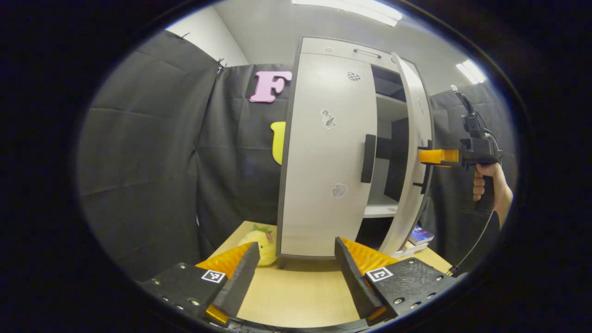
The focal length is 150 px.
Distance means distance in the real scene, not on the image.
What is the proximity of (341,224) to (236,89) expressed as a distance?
3.260 feet

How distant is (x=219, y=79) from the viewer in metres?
0.760

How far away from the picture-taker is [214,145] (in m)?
0.771

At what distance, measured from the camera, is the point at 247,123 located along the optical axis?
77.7 centimetres

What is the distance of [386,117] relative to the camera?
564 mm

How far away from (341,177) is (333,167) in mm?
37

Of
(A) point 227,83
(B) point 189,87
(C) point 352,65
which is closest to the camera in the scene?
(C) point 352,65

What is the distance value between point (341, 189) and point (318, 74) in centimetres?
37.9

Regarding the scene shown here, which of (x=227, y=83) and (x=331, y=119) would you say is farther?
(x=227, y=83)

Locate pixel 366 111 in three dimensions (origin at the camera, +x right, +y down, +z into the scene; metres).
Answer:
(0.197, -0.183, 0.349)

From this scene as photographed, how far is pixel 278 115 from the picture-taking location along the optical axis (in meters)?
0.780

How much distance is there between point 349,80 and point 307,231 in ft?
1.738

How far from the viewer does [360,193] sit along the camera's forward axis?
0.381 m

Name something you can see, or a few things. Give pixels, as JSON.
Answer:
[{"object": "table", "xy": [300, 296]}]

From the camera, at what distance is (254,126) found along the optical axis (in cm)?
78.0

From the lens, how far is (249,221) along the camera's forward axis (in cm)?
82.1

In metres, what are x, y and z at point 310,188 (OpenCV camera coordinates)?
(0.040, 0.058, 0.389)

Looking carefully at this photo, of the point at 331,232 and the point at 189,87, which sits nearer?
the point at 331,232
